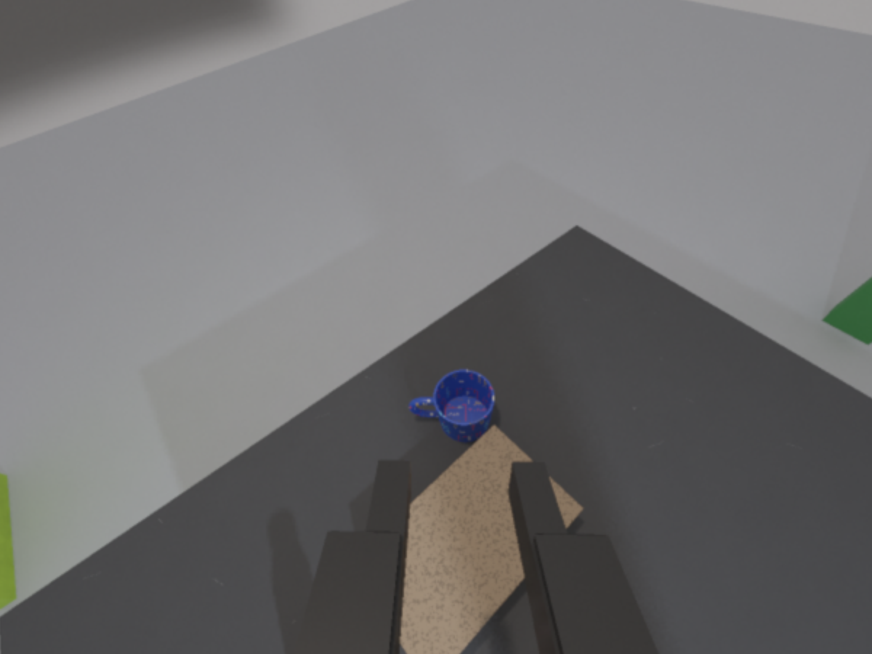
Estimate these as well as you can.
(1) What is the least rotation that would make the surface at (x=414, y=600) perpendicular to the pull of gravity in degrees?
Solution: 0
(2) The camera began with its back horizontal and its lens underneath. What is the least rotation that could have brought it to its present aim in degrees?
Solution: 37
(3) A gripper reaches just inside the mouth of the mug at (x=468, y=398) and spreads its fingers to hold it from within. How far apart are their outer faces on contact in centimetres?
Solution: 7
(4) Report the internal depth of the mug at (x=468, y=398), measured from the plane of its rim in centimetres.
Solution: 7
